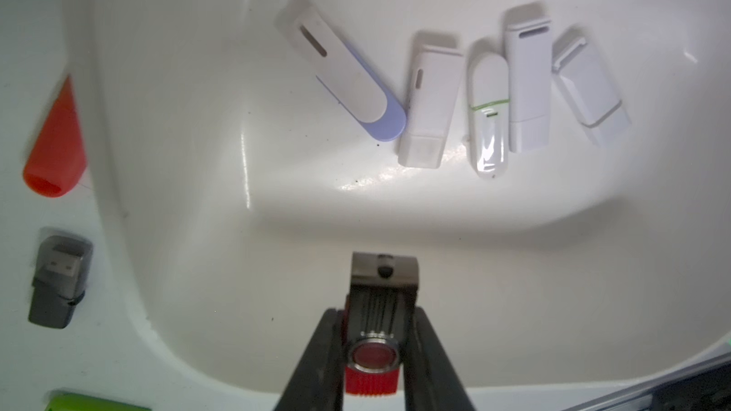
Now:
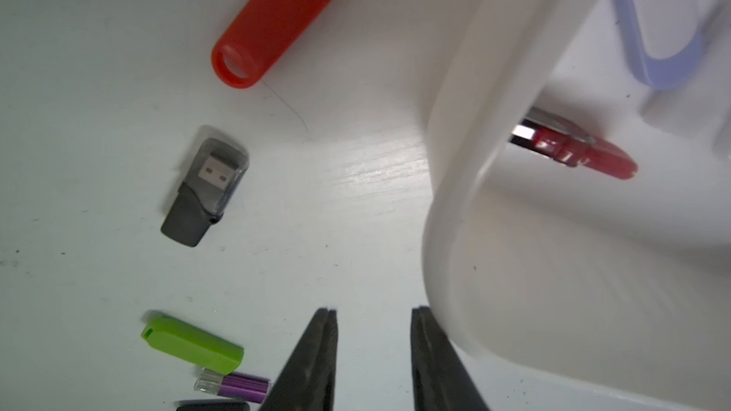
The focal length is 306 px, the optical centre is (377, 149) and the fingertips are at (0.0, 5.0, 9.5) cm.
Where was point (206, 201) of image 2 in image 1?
[60, 288]
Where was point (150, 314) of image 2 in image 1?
[50, 395]
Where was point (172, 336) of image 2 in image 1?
out of view
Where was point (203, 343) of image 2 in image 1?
out of view
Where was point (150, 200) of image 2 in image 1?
[19, 294]
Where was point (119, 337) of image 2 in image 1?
out of view
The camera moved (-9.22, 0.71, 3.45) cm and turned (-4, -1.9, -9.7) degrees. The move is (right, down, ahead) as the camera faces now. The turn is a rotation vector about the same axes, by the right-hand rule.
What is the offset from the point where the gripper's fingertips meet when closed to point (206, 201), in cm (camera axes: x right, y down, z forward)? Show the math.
In image 1: (60, 288)
Lens distortion: small
With the camera's turn undone = (60, 288) rotated by (4, 1.9, 9.7) degrees = (71, 208)
Shift in x = 71 - 206 = -135 px
Pixels from centre = 71 - 377 = -306 px
Depth = (focal length · move right - pixels from centre · move ahead) / shift = (306 · (-9.22) - (-306) · 3.45) / (-135) = (-2821.32 - (-1055.7)) / (-135) = -1765.62 / (-135) = 13.1 cm
Right of the camera = (x - centre x) · depth / focal length = (206 - 377) · 13.1 / 306 = -7.3 cm
Down from the camera = (y - centre y) · depth / focal length = (201 - 149) · 13.1 / 306 = 2.2 cm
From the fingertips = (right, down, depth) - fingertips = (-7.3, 2.2, 13.1) - (0.0, 5.0, 9.5) = (-7.3, -2.8, 3.6) cm
Would closing now pinch that exact spot? no
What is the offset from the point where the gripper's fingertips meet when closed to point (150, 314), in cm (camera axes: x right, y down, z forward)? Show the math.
In image 1: (50, 395)
Lens distortion: small
With the camera's turn undone = (50, 395) rotated by (4, 1.9, 9.7) degrees = (53, 302)
Shift in x = 53 - 150 = -97 px
Pixels from centre = 53 - 377 = -324 px
Depth = (focal length · move right - pixels from centre · move ahead) / shift = (306 · (-9.22) - (-324) · 3.45) / (-97) = (-2821.32 - (-1117.8)) / (-97) = -1703.52 / (-97) = 17.6 cm
Right of the camera ≈ -13.1 cm
Down from the camera ≈ 9.0 cm
From the fingertips = (right, down, depth) - fingertips = (-13.1, 9.0, 17.6) - (0.0, 5.0, 9.5) = (-13.1, 4.0, 8.1) cm
Would closing now pinch that exact spot? no
